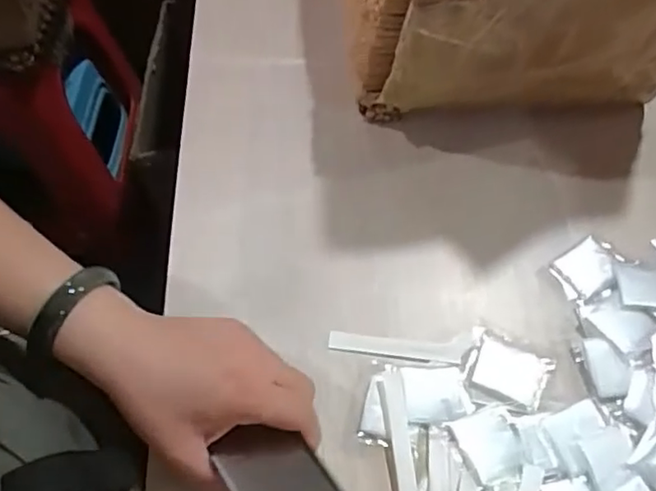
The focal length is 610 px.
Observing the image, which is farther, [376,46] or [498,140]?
[498,140]

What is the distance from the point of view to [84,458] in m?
0.332

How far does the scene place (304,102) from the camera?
0.536 m

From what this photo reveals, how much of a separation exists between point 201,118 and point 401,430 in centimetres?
30.3

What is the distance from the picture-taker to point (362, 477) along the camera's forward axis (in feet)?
1.284

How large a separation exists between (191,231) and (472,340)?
0.731 ft

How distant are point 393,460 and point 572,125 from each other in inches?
12.37

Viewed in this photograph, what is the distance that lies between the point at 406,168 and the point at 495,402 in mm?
194

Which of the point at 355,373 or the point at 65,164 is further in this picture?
the point at 65,164

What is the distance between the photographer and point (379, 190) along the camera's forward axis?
0.491 m

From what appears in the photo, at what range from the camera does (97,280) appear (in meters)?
0.366

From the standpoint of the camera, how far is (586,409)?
1.334 ft

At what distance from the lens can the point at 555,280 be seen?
454mm

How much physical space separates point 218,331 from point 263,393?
4.9cm

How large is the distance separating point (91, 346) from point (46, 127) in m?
0.595

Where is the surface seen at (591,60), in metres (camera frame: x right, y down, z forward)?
(0.197, -0.138, 0.469)

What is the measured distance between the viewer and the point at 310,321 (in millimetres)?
440

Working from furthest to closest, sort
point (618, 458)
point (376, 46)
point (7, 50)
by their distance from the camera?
point (7, 50) → point (376, 46) → point (618, 458)

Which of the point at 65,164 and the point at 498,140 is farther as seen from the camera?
the point at 65,164

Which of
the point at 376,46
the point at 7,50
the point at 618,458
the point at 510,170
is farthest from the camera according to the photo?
the point at 7,50

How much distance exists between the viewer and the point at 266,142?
20.43 inches

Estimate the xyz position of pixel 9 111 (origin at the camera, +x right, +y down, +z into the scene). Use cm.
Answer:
(-42.3, -17.8, 80.6)

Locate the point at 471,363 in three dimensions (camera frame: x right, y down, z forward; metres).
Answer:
(0.099, 0.082, 0.421)
